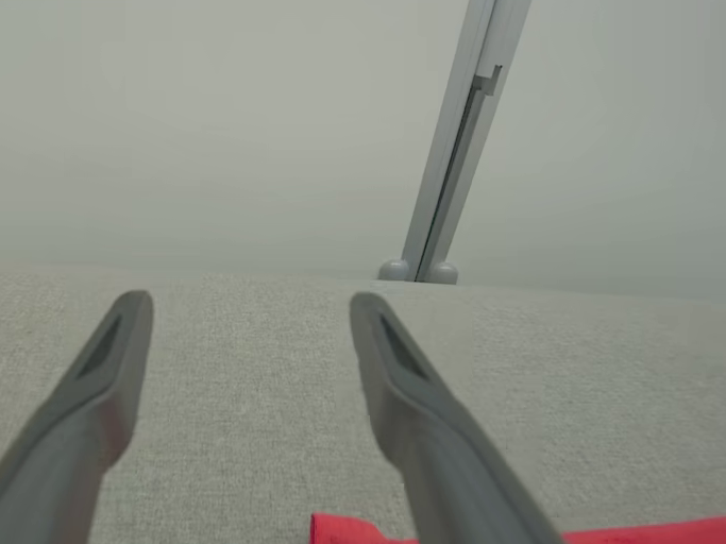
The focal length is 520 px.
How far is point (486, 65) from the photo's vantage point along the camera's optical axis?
2.087ft

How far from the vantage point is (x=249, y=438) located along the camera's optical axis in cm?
23.8

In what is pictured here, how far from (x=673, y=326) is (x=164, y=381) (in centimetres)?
37.3

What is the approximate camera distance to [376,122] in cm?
63.5

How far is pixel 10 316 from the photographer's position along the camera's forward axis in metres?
0.287

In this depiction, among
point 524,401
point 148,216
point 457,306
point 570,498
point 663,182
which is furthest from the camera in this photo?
point 663,182

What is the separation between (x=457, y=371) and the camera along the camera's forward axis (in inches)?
12.51

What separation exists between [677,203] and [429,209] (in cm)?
33.8

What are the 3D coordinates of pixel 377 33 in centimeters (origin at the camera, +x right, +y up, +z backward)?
(1.6, 26.4, -58.6)

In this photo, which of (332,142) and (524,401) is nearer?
(524,401)

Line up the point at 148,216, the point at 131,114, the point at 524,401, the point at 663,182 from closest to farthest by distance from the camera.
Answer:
the point at 524,401
the point at 131,114
the point at 148,216
the point at 663,182

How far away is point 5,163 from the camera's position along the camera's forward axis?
0.561 meters

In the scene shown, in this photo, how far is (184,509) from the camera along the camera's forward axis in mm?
198

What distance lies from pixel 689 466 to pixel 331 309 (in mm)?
210

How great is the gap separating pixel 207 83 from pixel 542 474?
0.508 m

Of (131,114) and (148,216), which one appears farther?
(148,216)

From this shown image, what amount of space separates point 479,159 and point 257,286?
41.2 cm

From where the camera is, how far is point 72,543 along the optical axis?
0.199 ft

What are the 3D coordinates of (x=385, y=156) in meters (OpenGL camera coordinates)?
(0.026, 0.142, -0.658)

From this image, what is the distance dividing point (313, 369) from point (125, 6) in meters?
0.458

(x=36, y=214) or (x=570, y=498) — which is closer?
(x=570, y=498)

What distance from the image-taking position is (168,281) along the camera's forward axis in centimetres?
36.3

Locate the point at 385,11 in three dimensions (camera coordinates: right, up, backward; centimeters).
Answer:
(2.3, 28.3, -57.5)
